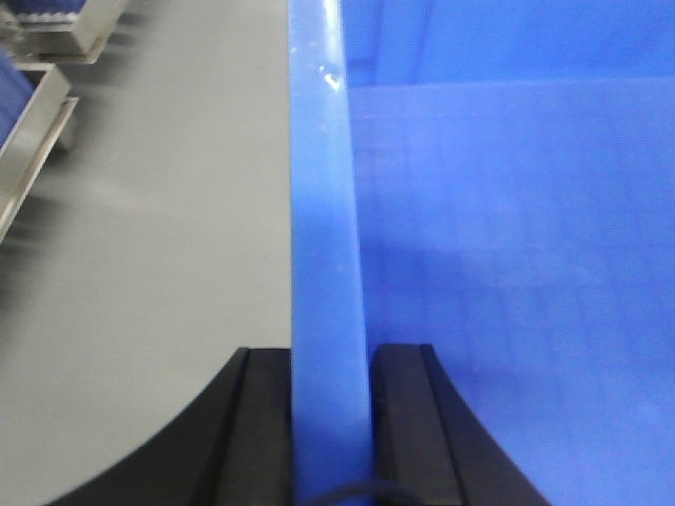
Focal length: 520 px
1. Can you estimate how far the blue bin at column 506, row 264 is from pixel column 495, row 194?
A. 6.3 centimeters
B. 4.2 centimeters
B. 4.2 centimeters
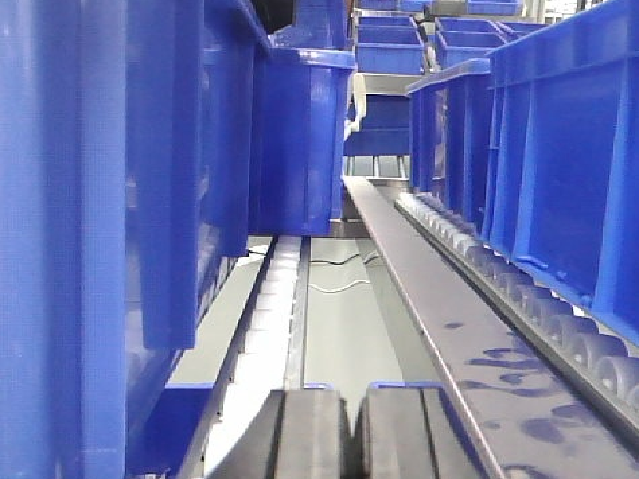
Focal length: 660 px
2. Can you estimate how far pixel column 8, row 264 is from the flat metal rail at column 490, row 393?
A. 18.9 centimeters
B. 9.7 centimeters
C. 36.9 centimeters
A. 18.9 centimeters
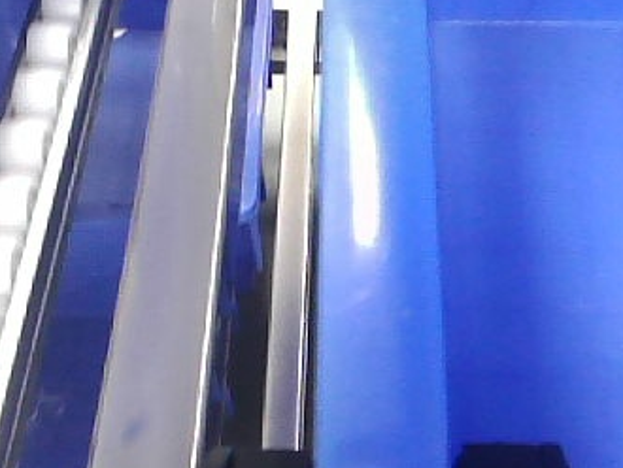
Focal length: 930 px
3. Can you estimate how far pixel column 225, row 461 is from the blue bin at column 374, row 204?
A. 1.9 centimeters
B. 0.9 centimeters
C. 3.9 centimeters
C. 3.9 centimeters
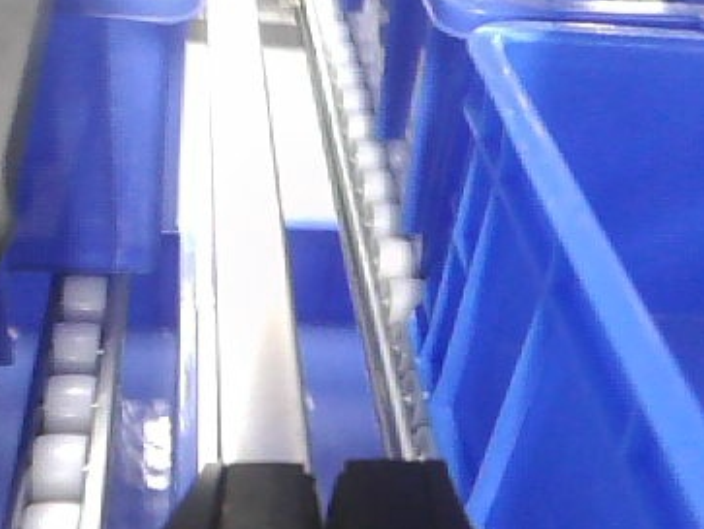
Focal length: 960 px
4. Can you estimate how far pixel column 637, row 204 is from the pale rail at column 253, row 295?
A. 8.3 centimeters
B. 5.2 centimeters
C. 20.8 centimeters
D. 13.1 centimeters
C. 20.8 centimeters
